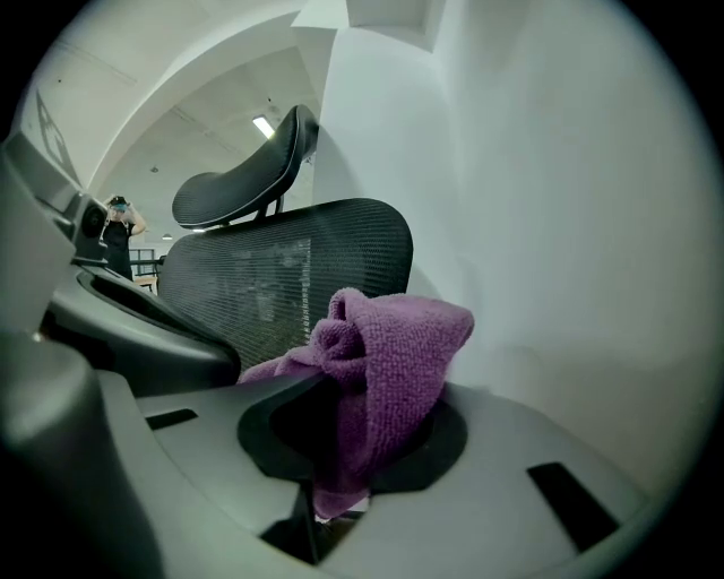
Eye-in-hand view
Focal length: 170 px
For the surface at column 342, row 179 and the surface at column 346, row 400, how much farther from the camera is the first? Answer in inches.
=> 4.4
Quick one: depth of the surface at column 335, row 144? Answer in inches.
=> 7.5
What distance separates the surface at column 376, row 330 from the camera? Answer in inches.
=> 2.8
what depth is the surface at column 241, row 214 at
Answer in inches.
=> 7.8
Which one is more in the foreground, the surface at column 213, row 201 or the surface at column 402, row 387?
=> surface at column 402, row 387
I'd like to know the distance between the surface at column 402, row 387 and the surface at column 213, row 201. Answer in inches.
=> 14.5
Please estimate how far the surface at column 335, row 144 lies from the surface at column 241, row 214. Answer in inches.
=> 6.3
